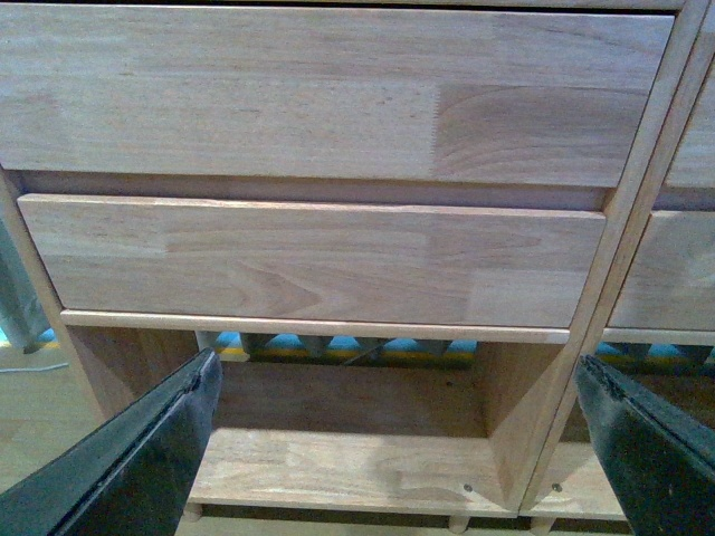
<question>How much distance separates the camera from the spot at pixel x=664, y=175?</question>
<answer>~38.1 centimetres</answer>
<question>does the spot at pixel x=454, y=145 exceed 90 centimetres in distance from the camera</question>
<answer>no</answer>
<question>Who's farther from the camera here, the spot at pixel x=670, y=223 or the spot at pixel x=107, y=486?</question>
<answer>the spot at pixel x=670, y=223</answer>
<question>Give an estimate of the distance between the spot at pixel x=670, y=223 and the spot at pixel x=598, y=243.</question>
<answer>~6.6 centimetres</answer>
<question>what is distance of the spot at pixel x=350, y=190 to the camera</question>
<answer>~40.5 centimetres</answer>
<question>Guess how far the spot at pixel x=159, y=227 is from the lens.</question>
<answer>~42.7 centimetres</answer>
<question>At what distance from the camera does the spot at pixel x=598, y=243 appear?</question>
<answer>~41.8 centimetres</answer>
